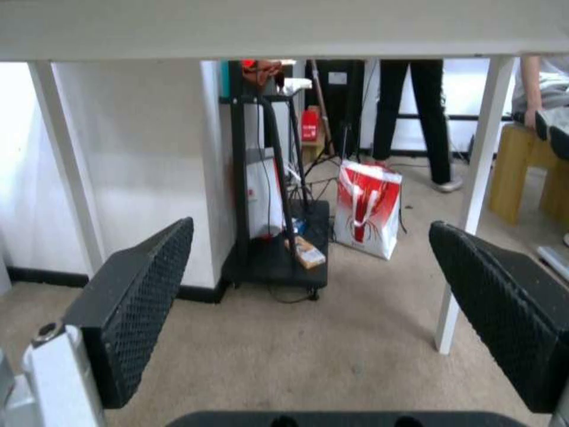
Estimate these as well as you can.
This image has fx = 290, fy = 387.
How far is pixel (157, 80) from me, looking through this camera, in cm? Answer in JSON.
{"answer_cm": 87.6}
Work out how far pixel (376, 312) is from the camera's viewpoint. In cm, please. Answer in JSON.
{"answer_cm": 104.8}
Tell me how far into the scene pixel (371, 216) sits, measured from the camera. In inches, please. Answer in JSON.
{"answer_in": 50.3}
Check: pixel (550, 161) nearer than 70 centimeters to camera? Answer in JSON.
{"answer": false}
